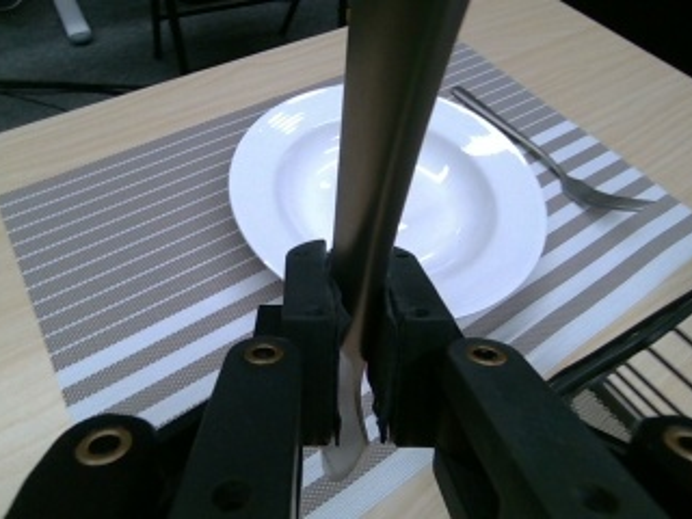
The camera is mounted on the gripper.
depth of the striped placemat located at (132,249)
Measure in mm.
Approximately 298 mm
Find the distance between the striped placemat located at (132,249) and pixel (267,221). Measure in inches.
Approximately 3.7 in
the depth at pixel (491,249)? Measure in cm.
Approximately 30.4 cm
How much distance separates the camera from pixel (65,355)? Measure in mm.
Approximately 253 mm
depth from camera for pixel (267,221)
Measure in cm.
Approximately 28.8 cm
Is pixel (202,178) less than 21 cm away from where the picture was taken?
No
